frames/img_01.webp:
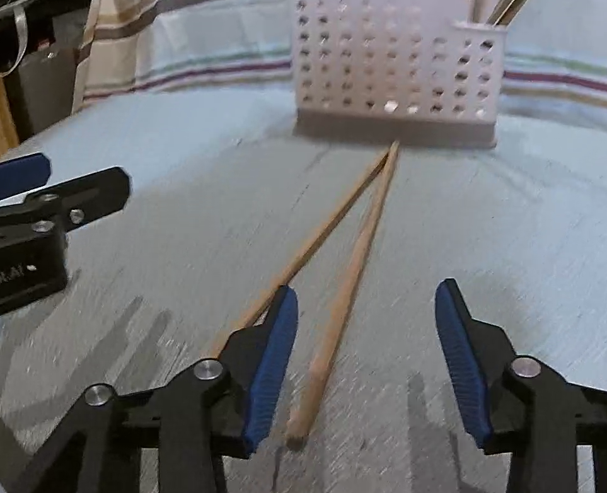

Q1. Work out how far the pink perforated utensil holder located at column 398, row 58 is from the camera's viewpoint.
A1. Roughly 27.1 cm

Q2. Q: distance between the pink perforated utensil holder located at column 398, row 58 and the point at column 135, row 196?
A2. Roughly 23.3 cm

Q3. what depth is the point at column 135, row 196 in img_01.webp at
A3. Roughly 28.3 cm

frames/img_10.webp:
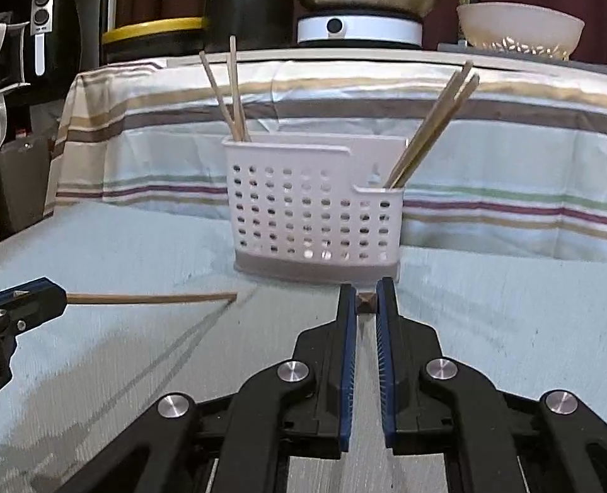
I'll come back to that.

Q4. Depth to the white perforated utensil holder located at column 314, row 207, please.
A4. Roughly 37.7 cm

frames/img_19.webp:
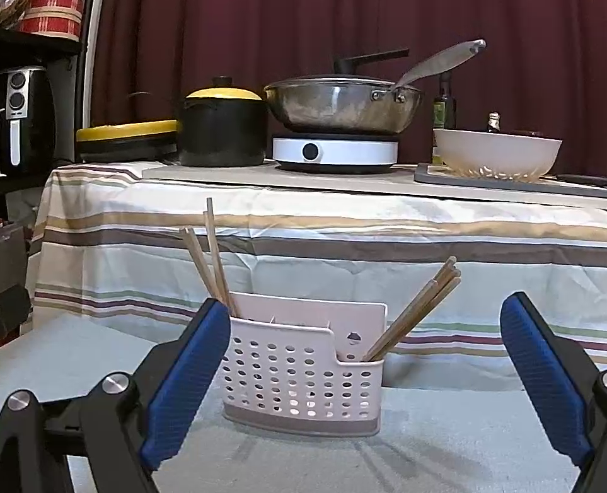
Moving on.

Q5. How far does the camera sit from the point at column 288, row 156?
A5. Roughly 69.5 cm

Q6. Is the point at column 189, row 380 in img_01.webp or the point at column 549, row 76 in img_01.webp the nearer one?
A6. The point at column 189, row 380 in img_01.webp

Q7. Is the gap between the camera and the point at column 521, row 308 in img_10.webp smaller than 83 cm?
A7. Yes

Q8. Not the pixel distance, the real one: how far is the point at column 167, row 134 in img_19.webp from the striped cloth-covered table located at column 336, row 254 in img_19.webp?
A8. Roughly 56.0 cm

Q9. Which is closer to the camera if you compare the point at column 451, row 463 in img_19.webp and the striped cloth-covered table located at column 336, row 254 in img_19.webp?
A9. The point at column 451, row 463 in img_19.webp

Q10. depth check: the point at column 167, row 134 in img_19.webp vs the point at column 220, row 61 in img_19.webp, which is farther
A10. The point at column 220, row 61 in img_19.webp

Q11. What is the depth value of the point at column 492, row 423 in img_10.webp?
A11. Roughly 6.2 cm

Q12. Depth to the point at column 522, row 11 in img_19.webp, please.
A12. Roughly 77.6 cm

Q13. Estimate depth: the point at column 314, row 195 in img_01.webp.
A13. Roughly 25.8 cm

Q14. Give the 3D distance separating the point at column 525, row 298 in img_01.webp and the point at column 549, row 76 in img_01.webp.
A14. Roughly 37.2 cm

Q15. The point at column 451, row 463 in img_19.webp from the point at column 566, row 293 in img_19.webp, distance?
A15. Roughly 30.4 cm

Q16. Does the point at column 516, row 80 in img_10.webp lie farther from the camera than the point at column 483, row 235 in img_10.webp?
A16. No

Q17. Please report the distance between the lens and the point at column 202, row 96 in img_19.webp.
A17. Roughly 74.6 cm

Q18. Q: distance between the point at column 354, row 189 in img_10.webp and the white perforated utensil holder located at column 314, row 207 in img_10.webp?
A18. Roughly 4.5 cm

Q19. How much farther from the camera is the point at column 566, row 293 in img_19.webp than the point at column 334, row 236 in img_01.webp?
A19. 24.2 cm

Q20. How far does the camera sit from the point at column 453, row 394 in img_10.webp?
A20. Roughly 7.2 cm

